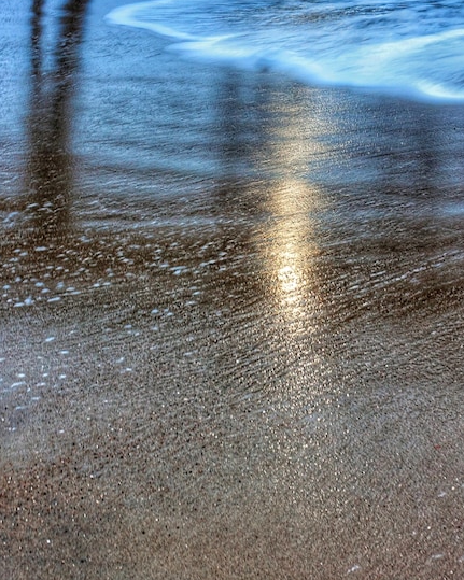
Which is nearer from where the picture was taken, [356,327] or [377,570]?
[377,570]

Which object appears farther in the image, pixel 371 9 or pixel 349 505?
pixel 371 9

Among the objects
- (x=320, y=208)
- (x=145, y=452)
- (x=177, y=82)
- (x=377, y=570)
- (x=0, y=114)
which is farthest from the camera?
(x=177, y=82)

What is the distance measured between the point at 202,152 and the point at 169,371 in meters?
1.61

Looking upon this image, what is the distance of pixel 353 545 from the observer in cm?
138

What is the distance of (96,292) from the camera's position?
2.18 m

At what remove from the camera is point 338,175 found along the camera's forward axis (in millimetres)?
2982

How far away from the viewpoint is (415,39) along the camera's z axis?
5791 mm

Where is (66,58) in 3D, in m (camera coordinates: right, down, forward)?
(-1.06, -1.47, 4.91)

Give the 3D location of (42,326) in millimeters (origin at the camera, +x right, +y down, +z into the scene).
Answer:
(-492, 95, 2016)

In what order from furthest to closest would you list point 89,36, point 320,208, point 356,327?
point 89,36
point 320,208
point 356,327

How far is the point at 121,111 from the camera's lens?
12.5 feet

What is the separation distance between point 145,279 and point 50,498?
893 mm

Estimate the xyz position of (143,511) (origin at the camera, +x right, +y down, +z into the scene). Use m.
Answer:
(-0.16, 0.41, 1.45)

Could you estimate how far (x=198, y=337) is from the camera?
1.97 m

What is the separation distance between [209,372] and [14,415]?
1.48ft

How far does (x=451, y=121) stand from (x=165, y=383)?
8.24 feet

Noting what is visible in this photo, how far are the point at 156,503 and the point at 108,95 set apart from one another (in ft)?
9.97

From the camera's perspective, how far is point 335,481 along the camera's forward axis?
4.98ft

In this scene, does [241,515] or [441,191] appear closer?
[241,515]

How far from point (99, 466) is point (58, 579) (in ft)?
0.89

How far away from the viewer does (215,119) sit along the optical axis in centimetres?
366

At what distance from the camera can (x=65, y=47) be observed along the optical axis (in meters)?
5.22
